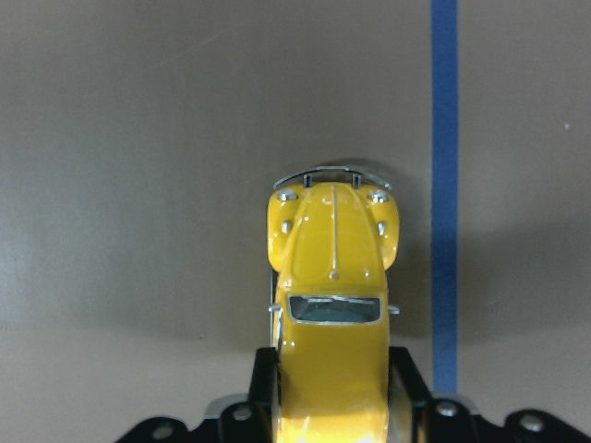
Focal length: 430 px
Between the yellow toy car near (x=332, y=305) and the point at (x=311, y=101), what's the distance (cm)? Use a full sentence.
The distance of the yellow toy car near (x=332, y=305) from the point at (x=311, y=101) is about 8.0 centimetres.
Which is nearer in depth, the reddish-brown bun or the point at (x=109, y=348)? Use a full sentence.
I can't tell, because I don't see any reddish-brown bun.
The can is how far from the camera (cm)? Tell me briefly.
I don't see a can.
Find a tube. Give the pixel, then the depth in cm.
This image doesn't seem to have a tube in it.
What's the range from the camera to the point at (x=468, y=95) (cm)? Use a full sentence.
Along the camera's viewing axis, the point at (x=468, y=95) is 16.7 centimetres out.
